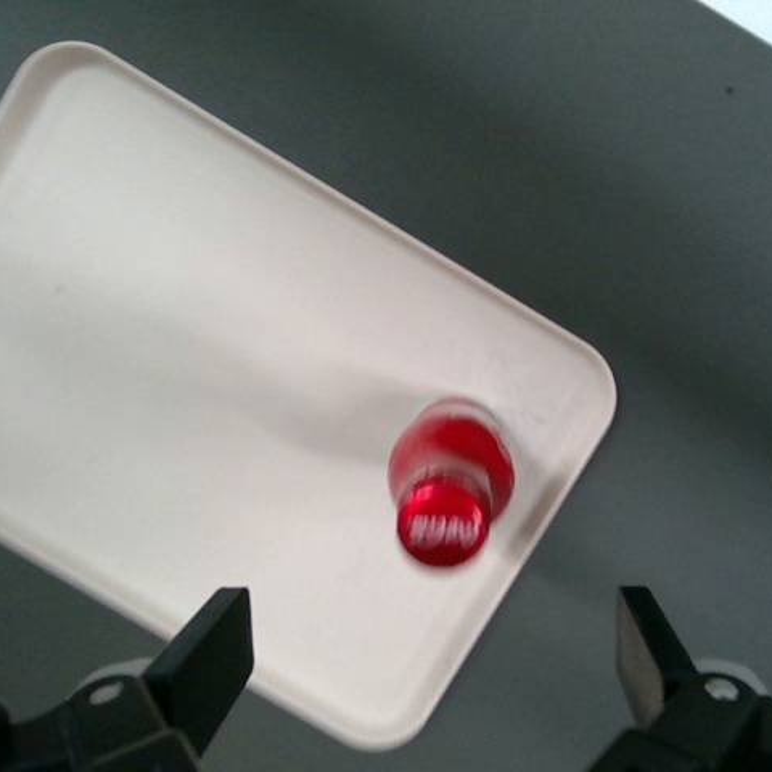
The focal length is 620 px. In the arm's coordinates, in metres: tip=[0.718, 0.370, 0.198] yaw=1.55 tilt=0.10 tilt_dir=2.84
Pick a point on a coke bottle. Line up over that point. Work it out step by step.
Coke bottle: pixel (451, 483)
Where the gripper would land: (433, 544)
Error right in the image ≈ 0.007 m
Error up in the image ≈ 0.019 m
Image right, in the arm's axes = (cos(yaw), sin(yaw)) = (cos(1.55), sin(1.55)) = (0.021, 1.000)
Image up, in the arm's axes = (-sin(yaw), cos(yaw)) = (-1.000, 0.021)
Move = error right * image right + error up * image up = 0.007 * (0.021, 1.000) + 0.019 * (-1.000, 0.021) = (-0.019, 0.007) m
Target = tip + move = (0.718, 0.370) + (-0.019, 0.007) = (0.699, 0.377) m
Length of the move = sqrt((-0.019)^2 + 0.007^2) = 0.02025 m
Lined up already (within 0.02 m)? 0.02025 >= 0.02, so no
